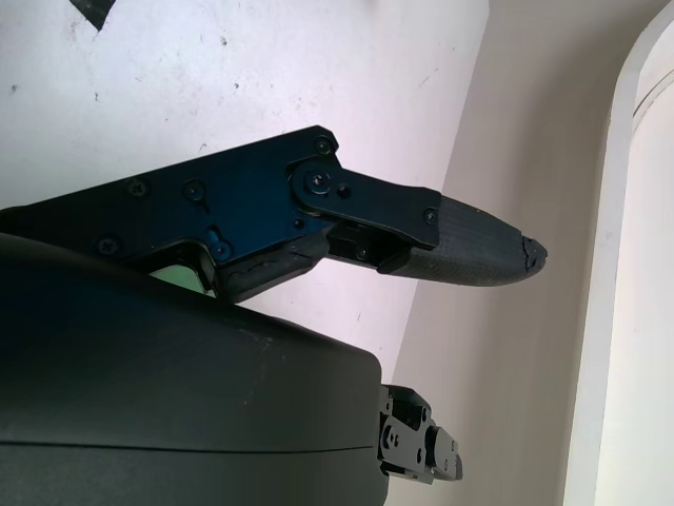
Question: Depth estimate for the spot at pixel (435, 109), please. Report lengths in centimeters.
Answer: 62.7

Question: Is the spot at pixel (140, 160) more remote from the camera than the spot at pixel (487, 456)? Write 1 for yes and 0 for no.
Answer: 0

Question: Give an estimate of the distance between the spot at pixel (498, 123) and the spot at pixel (616, 94). Report lengths in centimeters.
Answer: 20.9

Question: Next, the distance between the spot at pixel (140, 160) and the spot at pixel (435, 109). Report lengths in centimeters.
Answer: 51.4

Question: From where this photo was taken, how far away is the spot at pixel (498, 123)? Report lengths in centimeters.
Answer: 84.0

Question: Need depth of the spot at pixel (455, 66) from the camera. Report lengths in centimeters.
Answer: 70.0

Question: Depth to the spot at pixel (575, 205), please. Report lengths in centimeters.
Answer: 78.1

